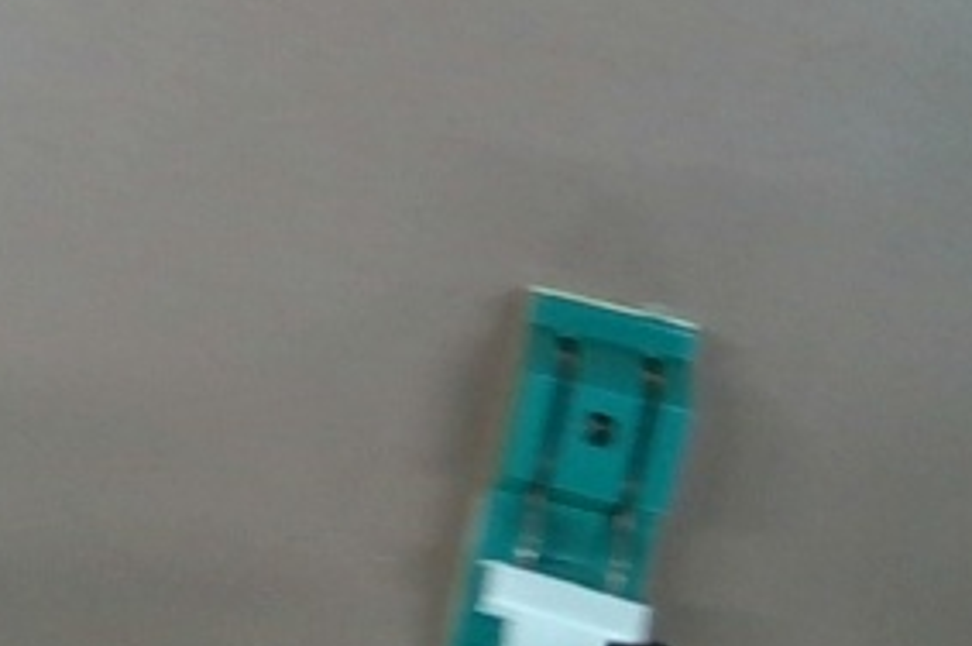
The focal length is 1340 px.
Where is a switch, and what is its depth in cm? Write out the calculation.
Position in the image: (571, 530)
Endpoints: (471, 509), (655, 555)
Size in pixels = sqrt((655 - 471)**2 + (555 - 509)**2) = 190 px
Real size ~ 4.6 cm
Distance = focal length * real size / size in pixels = 1340 * 4.6 / 190 = 32.4 cm
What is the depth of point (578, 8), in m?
0.374
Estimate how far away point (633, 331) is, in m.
0.344
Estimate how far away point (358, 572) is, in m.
0.379
